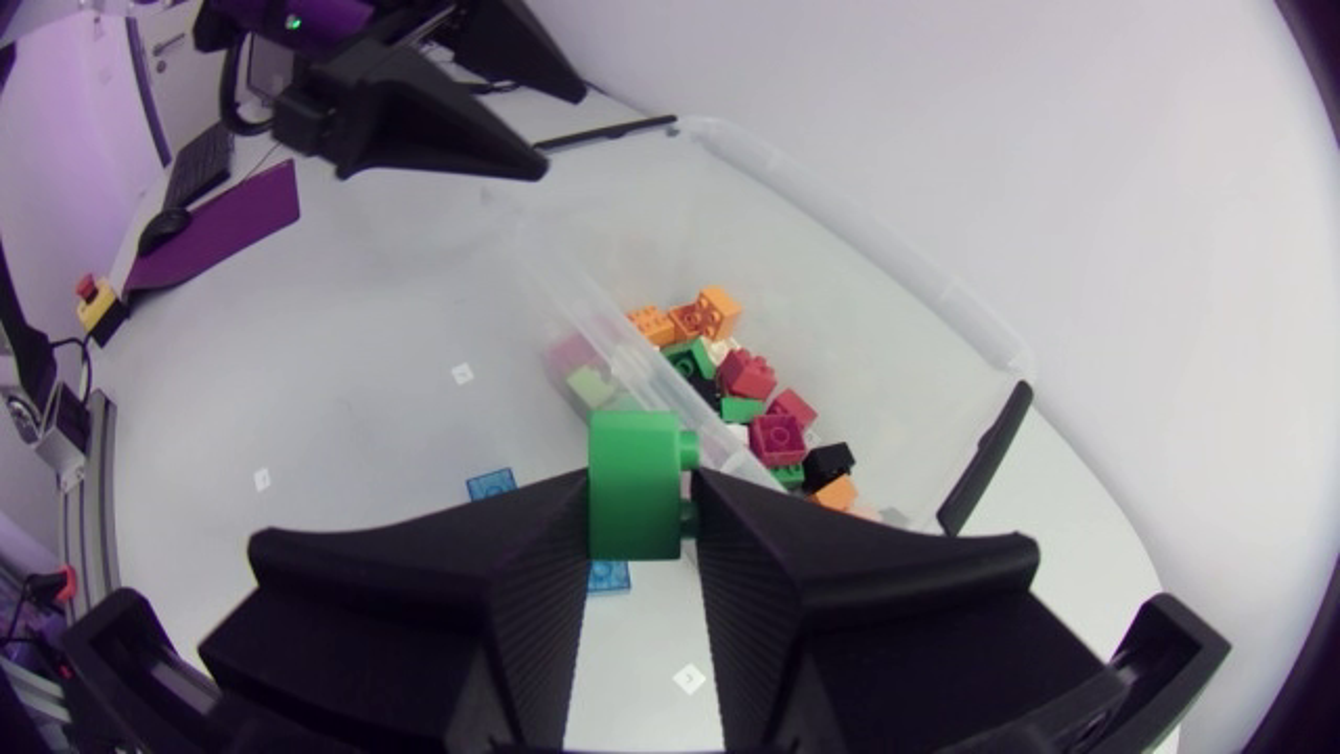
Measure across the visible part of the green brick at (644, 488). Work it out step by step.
True span ≈ 3.3 cm
Edges: (642, 411), (646, 559)
Span in the image = √((646 - 642)² + (559 - 411)²) = 148 px
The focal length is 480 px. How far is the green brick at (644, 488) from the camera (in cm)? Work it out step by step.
Distance = focal length · true span / span in the image = 480 · 3.3 / 148 = 10.7 cm
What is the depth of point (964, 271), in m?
0.448
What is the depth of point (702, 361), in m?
0.353
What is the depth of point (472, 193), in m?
0.536
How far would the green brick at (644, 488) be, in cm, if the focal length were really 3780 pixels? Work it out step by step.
Distance = focal length · true span / span in the image = 3780 · 3.3 / 148 = 84.3 cm
